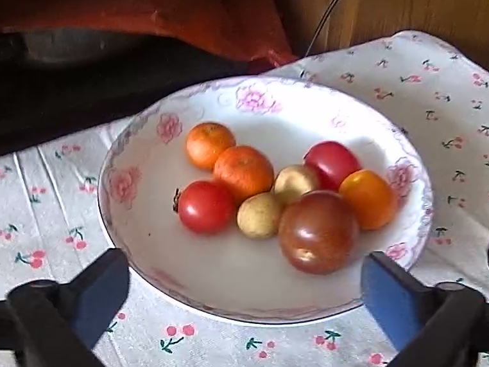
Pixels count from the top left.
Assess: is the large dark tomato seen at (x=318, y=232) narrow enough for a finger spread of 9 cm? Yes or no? yes
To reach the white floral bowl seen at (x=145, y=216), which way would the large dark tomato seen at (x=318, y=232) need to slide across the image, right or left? left
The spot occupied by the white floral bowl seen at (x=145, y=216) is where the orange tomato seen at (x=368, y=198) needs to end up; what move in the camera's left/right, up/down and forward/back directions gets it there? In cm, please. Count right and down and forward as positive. -11.7, 1.1, 1.3
